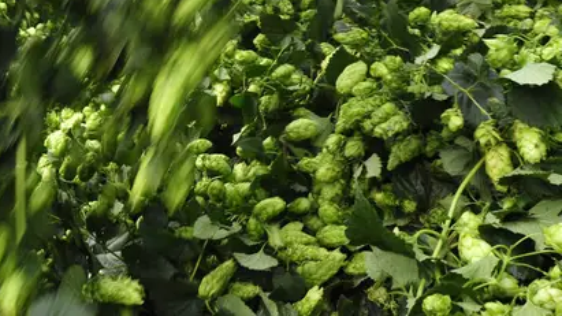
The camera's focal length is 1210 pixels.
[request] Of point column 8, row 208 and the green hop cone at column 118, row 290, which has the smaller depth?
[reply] point column 8, row 208
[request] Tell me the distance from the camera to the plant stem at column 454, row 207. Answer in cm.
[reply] 96.0cm
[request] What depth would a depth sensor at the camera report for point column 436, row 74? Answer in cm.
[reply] 102.9cm
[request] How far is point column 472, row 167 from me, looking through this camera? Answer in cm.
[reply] 98.3cm
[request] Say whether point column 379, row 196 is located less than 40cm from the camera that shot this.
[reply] no
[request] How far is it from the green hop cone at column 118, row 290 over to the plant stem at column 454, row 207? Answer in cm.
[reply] 27.8cm
